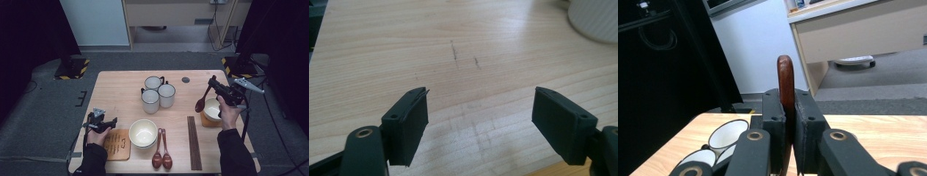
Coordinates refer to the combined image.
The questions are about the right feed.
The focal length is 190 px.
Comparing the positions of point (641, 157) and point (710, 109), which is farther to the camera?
point (710, 109)

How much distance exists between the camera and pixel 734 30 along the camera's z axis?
1.71 meters

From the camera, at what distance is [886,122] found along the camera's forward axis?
40.6 centimetres

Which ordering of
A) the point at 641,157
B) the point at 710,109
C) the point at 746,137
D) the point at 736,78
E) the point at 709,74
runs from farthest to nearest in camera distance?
1. the point at 736,78
2. the point at 710,109
3. the point at 709,74
4. the point at 641,157
5. the point at 746,137

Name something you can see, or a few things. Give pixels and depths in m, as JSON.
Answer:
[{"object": "spoon handle", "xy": [785, 81], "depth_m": 0.090}]

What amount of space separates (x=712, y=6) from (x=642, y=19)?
55.7 centimetres

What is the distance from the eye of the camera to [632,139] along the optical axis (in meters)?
1.25

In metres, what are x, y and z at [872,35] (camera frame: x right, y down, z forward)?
(0.644, -0.339, 1.264)

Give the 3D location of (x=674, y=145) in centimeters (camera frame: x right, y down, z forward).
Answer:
(-31.1, 18.1, 60.0)

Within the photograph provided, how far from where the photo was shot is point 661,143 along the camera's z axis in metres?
1.42

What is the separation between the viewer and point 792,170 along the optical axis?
0.37 m

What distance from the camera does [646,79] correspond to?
1351 millimetres

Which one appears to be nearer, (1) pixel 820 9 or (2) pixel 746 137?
(2) pixel 746 137

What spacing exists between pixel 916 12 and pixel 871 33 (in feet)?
0.81

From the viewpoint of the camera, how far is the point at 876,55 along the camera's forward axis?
6.457ft

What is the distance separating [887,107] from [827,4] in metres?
0.80

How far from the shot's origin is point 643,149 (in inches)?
51.15

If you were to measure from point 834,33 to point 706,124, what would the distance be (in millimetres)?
1086
